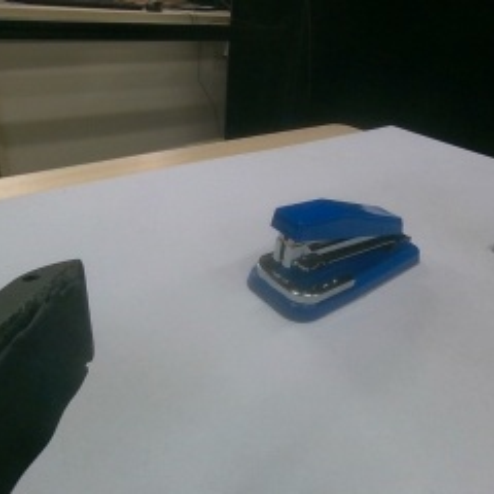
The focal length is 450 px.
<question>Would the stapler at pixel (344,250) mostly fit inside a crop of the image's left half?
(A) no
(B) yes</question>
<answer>A</answer>
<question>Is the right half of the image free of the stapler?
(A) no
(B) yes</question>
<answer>A</answer>
